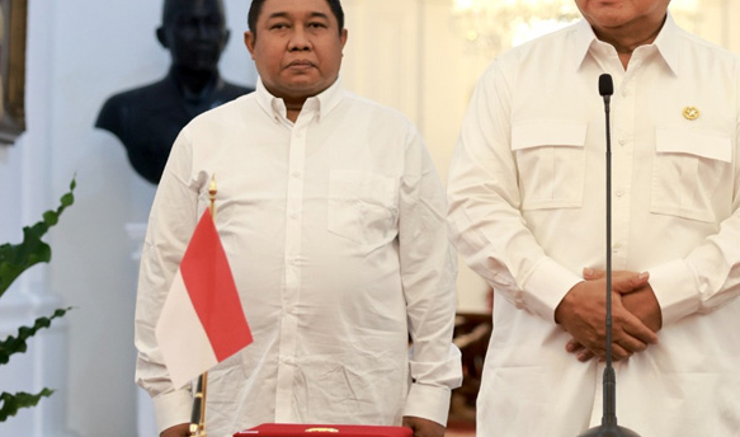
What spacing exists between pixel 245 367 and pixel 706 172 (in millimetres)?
993

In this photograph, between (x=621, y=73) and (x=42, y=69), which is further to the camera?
(x=42, y=69)

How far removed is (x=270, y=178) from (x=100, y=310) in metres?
3.89

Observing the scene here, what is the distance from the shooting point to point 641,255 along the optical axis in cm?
263

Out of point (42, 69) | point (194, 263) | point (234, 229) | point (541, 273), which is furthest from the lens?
point (42, 69)

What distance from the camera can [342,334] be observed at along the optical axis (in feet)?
10.2

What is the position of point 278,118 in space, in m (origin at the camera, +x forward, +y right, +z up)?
(3.23, -0.18, 0.20)

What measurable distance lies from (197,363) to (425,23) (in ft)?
36.4

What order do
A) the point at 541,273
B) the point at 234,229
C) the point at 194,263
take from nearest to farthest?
the point at 194,263
the point at 541,273
the point at 234,229

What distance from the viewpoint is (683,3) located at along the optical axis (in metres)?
10.2

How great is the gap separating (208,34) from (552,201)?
389 centimetres

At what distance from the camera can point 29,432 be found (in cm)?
654

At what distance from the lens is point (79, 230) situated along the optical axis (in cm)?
691

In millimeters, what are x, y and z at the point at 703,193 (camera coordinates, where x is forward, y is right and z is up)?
(2649, 558, 41)

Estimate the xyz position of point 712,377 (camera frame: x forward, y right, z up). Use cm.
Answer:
(257, 56, -26)

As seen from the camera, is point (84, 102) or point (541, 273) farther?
point (84, 102)

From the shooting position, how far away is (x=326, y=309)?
122 inches

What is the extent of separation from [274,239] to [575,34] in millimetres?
753

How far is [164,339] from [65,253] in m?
4.93

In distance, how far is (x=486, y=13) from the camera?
31.0 feet

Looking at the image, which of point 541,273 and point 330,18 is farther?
point 330,18

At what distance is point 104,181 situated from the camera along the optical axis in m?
6.89

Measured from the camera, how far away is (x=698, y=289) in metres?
2.48
